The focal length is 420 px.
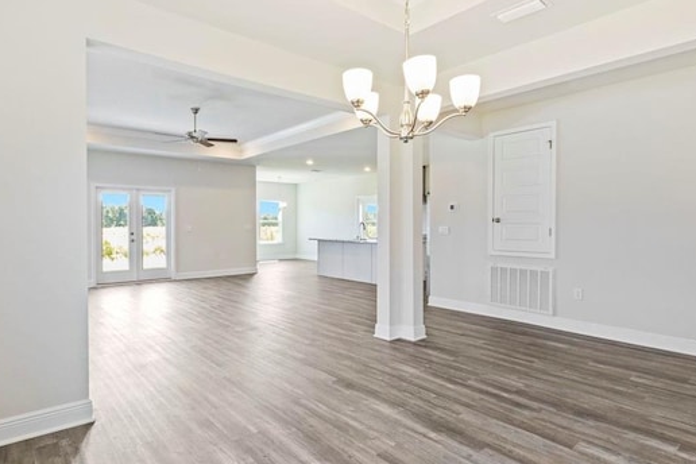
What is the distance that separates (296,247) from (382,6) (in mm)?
12072

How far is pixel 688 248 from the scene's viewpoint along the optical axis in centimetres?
419

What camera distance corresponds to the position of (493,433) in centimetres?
253

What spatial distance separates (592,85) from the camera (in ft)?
15.2

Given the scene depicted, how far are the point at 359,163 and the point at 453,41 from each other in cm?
649

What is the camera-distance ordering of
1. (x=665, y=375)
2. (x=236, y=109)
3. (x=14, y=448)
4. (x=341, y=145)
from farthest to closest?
(x=341, y=145) > (x=236, y=109) > (x=665, y=375) > (x=14, y=448)

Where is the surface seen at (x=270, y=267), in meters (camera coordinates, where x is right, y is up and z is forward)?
(-2.21, -1.01, 11.60)

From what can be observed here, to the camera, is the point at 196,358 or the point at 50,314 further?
the point at 196,358

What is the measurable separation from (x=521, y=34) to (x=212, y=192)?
7747 millimetres

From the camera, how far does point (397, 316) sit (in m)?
4.53

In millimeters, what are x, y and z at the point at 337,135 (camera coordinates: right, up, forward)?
(-177, 1544, 6661)

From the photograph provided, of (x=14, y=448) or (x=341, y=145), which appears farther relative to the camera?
(x=341, y=145)

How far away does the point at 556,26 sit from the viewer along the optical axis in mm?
3274

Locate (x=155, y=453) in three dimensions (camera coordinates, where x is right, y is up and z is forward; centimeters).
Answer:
(-105, -121, 221)

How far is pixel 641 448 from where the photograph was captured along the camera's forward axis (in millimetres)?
2398

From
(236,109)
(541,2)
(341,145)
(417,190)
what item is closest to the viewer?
(541,2)

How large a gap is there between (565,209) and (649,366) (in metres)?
1.88

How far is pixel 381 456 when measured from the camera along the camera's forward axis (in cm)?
224

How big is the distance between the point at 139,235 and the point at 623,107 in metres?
8.55

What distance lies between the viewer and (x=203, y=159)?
913 cm

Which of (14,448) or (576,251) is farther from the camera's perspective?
(576,251)

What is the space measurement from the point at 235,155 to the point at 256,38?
5948 millimetres

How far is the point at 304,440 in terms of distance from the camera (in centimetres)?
239
